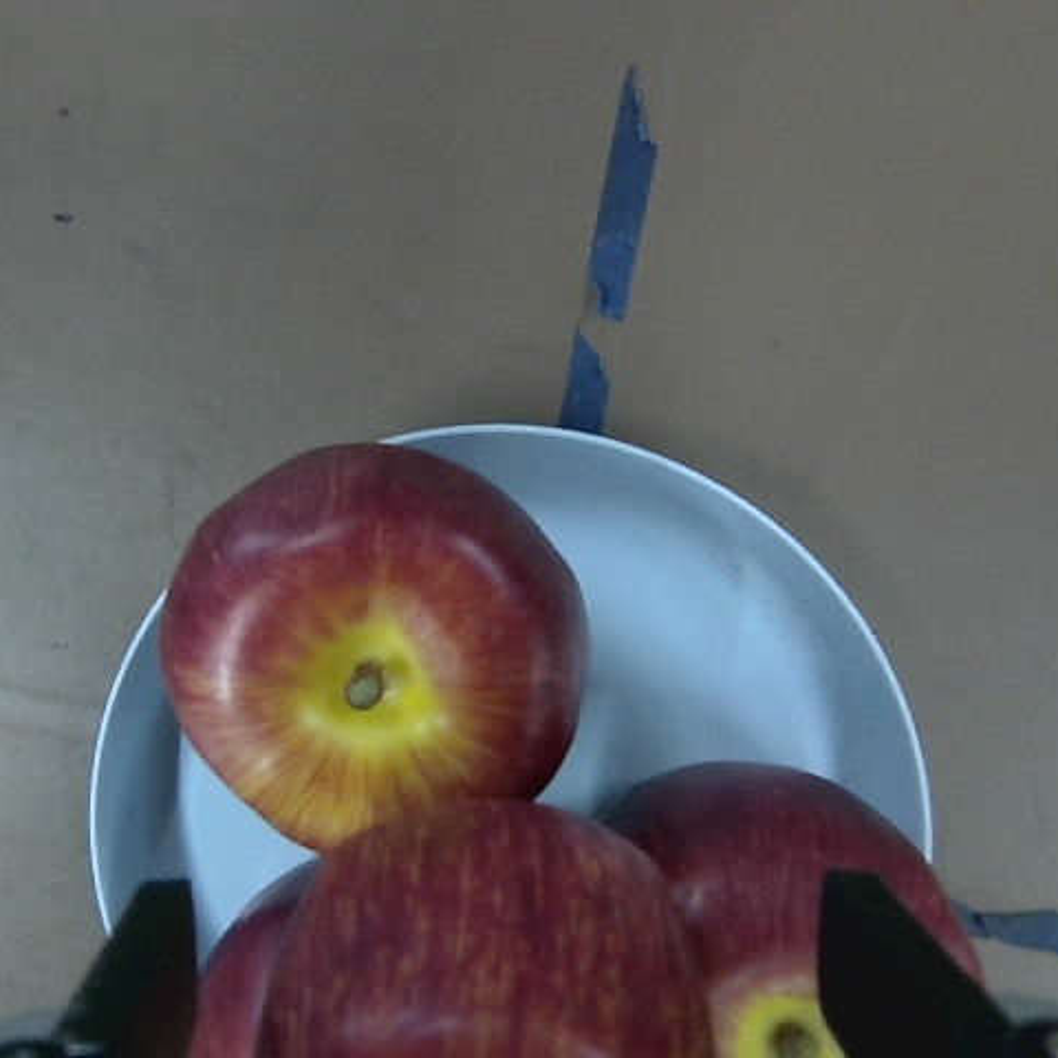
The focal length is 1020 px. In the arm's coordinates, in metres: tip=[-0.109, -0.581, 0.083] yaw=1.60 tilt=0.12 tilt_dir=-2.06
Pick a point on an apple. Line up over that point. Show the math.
Apple: at (373, 622)
Where the gripper would land: (503, 905)
Error right in the picture ≈ -0.021 m
Error up in the picture ≈ 0.044 m
Picture right, in the arm's axes = (cos(yaw), sin(yaw)) = (cos(1.60), sin(1.60)) = (-0.029, 1.000)
Picture up, in the arm's axes = (-sin(yaw), cos(yaw)) = (-1.000, -0.029)
Move = error right × picture right + error up × picture up = -0.021 × (-0.029, 1.000) + 0.044 × (-1.000, -0.029) = (-0.043, -0.022) m
Target = tip + move = (-0.109, -0.581) + (-0.043, -0.022) = (-0.152, -0.603) m
Length of the move = √((-0.043)² + (-0.022)²) = 0.048 m
Lined up to begin with (within 0.02 m)? 0.048 ≥ 0.02, so no
